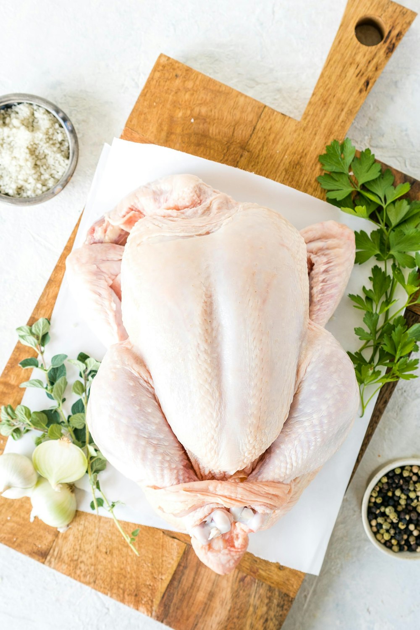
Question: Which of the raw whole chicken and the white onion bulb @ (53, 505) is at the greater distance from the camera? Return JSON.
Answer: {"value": "white onion bulb"}

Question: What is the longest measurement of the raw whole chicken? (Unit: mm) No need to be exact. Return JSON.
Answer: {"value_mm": 253}

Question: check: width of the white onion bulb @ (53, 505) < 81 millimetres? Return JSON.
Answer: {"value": true}

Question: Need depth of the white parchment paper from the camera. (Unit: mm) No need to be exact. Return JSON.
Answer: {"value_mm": 562}

